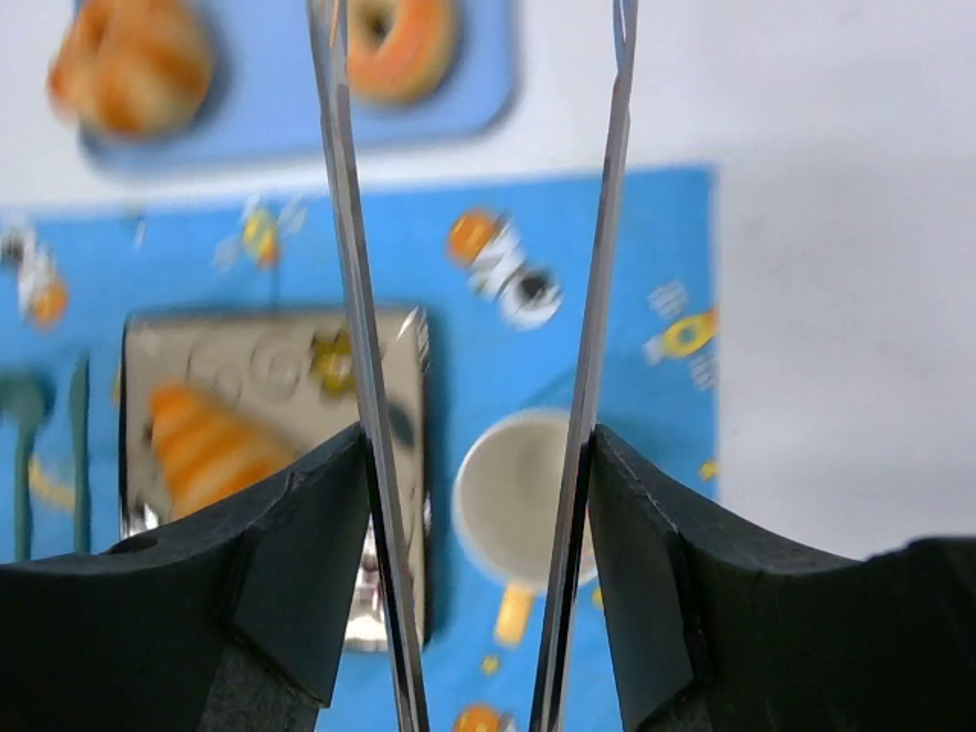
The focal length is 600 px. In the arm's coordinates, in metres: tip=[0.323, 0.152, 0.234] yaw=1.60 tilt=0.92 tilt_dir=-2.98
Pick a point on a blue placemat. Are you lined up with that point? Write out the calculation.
Blue placemat: at (119, 263)
Spot straight below the gripper: (540, 413)
Gap right in the image ≈ -0.305 m
Gap up in the image ≈ 0.097 m
Image right, in the arm's axes = (cos(yaw), sin(yaw)) = (cos(1.60), sin(1.60)) = (-0.029, 1.000)
Image up, in the arm's axes = (-sin(yaw), cos(yaw)) = (-1.000, -0.029)
Move = gap right · image right + gap up · image up = -0.305 · (-0.029, 1.000) + 0.097 · (-1.000, -0.029) = (-0.088, -0.308) m
Target = tip + move = (0.323, 0.152) + (-0.088, -0.308) = (0.235, -0.156) m
Length of the move = √((-0.088)² + (-0.308)²) = 0.320 m
Lined up (within 0.02 m)? 0.320 ≥ 0.02, so no
